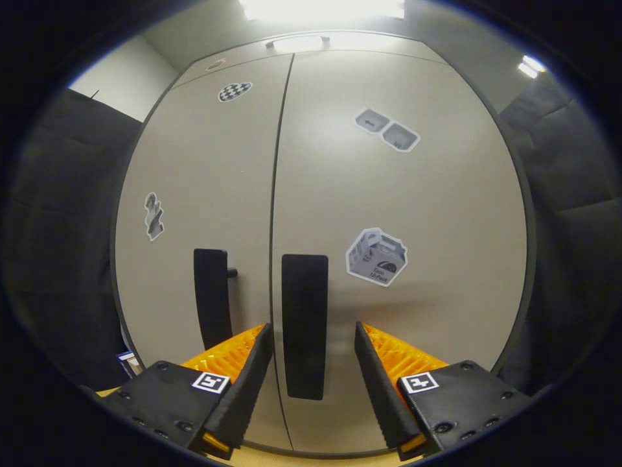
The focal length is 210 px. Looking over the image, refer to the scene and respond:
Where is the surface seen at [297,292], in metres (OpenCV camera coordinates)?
(-0.008, 0.040, 0.121)

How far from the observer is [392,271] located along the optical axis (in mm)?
146

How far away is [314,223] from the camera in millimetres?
159

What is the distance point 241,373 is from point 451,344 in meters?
0.17

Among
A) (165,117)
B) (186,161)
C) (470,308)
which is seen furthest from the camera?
(165,117)

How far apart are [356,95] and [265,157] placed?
123mm

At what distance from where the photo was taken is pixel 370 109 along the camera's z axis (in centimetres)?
16.4

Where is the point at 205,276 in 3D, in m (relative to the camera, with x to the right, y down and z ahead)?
(-0.074, 0.033, 0.128)

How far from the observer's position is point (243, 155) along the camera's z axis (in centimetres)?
17.7

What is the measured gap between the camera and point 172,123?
0.679 ft

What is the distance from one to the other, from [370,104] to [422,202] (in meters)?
0.12

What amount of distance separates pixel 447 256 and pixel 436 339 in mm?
83

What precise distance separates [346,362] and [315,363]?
43mm

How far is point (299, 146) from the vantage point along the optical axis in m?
0.17

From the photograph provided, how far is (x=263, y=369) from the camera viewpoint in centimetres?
10.5

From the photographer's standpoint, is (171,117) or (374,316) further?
(171,117)

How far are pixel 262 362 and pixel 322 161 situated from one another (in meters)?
0.18

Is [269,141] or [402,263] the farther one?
[269,141]

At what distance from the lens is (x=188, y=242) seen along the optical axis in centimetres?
17.5

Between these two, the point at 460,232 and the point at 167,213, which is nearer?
the point at 460,232

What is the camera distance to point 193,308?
0.548ft

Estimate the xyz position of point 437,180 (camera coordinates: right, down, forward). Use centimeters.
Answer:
(10.6, -5.1, 14.7)

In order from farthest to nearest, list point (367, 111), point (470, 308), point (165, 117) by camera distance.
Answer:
point (165, 117) > point (367, 111) > point (470, 308)
